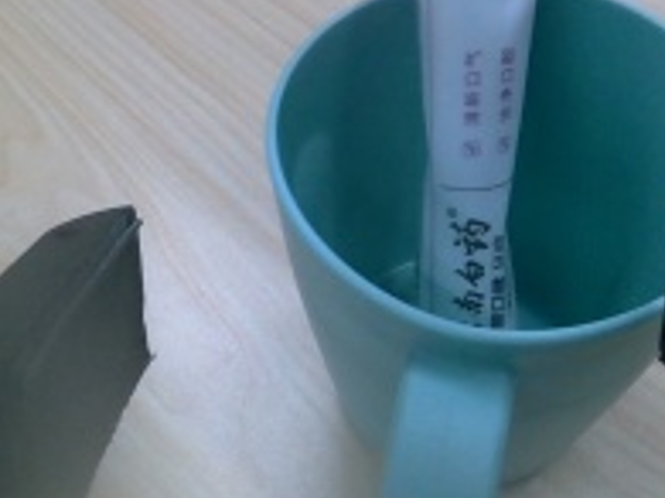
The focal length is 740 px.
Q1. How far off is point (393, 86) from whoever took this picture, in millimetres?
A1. 173 mm

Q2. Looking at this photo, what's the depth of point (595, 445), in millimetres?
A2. 201 mm

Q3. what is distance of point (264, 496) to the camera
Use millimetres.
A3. 198 mm

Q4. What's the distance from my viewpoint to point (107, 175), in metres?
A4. 0.265 m

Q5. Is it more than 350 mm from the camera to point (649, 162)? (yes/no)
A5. no

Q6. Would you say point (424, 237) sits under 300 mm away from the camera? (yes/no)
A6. yes

